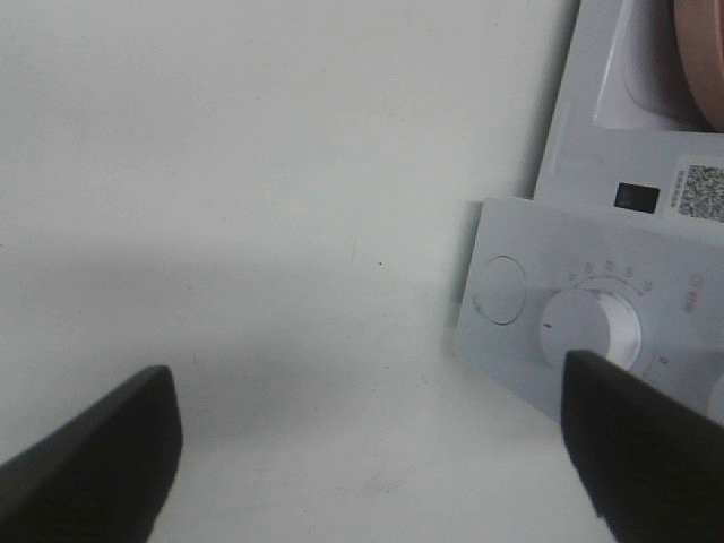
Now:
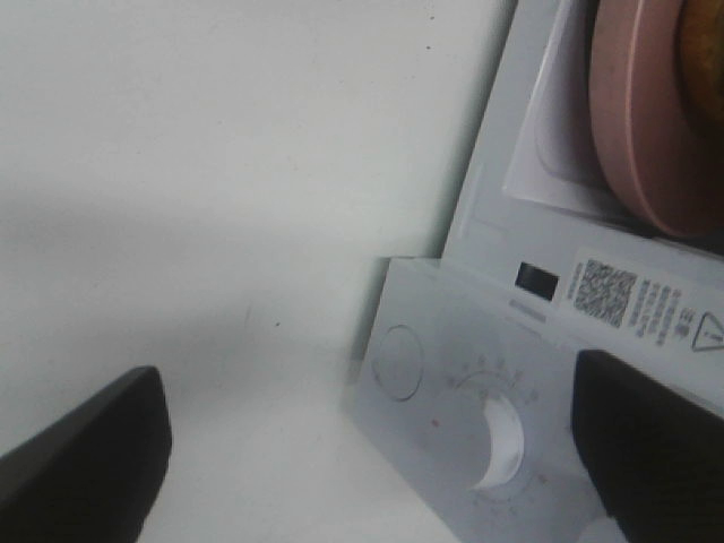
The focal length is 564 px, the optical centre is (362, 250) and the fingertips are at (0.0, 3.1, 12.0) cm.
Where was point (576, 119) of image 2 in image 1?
[660, 49]
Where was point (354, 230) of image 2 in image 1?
[447, 173]
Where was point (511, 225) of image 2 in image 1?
[605, 152]
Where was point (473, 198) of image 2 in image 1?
[562, 136]
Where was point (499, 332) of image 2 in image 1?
[607, 237]
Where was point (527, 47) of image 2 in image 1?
out of view
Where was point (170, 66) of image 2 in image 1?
out of view
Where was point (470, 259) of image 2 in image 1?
[564, 192]
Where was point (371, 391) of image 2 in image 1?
[474, 322]
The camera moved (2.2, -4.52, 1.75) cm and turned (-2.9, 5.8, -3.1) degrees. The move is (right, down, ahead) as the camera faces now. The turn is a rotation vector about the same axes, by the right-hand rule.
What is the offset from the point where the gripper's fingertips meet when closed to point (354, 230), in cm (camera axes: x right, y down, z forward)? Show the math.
Same point in image 1: (447, 173)
Lens distortion: small
With the camera's turn undone = (447, 173) rotated by (2.9, -5.8, 3.1) degrees = (395, 148)
Disparity in y = 148 - 230 = -82 px
Pixels from centre = 148 - 250 = -102 px
Depth = (focal length * move down - pixels from centre * move ahead) / disparity = (564 * (-4.52) - (-102) * 1.75) / (-82) = (-2549.28 - (-178.5)) / (-82) = -2370.78 / (-82) = 28.9 cm
Right of the camera = (x - centre x) * depth / focal length = (354 - 362) * 28.9 / 564 = -0.4 cm
Down from the camera = (y - centre y) * depth / focal length = (230 - 250) * 28.9 / 564 = -1.0 cm
From the fingertips = (right, down, depth) - fingertips = (-0.4, -1.0, 28.9) - (0.0, 3.1, 12.0) = (-0.4, -4.1, 16.9) cm
Would the fingertips close on that exact spot? no
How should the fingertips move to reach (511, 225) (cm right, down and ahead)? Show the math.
Same point in image 1: (605, 152)
Lens distortion: small
With the camera's turn undone = (605, 152) rotated by (2.9, -5.8, 3.1) degrees = (547, 138)
Disparity in y = 138 - 225 = -87 px
Pixels from centre = 138 - 250 = -112 px
Depth = (focal length * move down - pixels from centre * move ahead) / disparity = (564 * (-4.52) - (-112) * 1.75) / (-87) = (-2549.28 - (-196)) / (-87) = -2353.28 / (-87) = 27.0 cm
Right of the camera = (x - centre x) * depth / focal length = (511 - 362) * 27.0 / 564 = 7.1 cm
Down from the camera = (y - centre y) * depth / focal length = (225 - 250) * 27.0 / 564 = -1.2 cm
From the fingertips = (right, down, depth) - fingertips = (7.1, -1.2, 27.0) - (0.0, 3.1, 12.0) = (7.1, -4.3, 15.0) cm
Would the fingertips close on that exact spot? no
